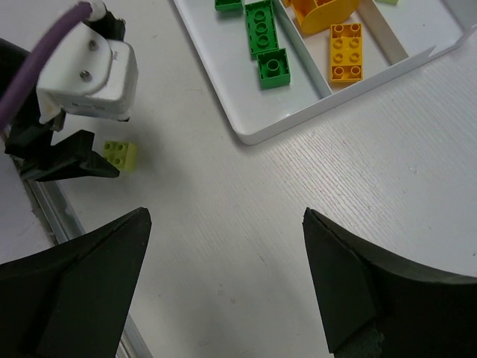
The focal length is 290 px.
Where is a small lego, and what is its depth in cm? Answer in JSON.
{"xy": [273, 70], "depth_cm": 30.7}
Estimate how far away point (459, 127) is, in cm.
28.9
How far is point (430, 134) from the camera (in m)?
0.293
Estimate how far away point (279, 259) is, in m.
0.299
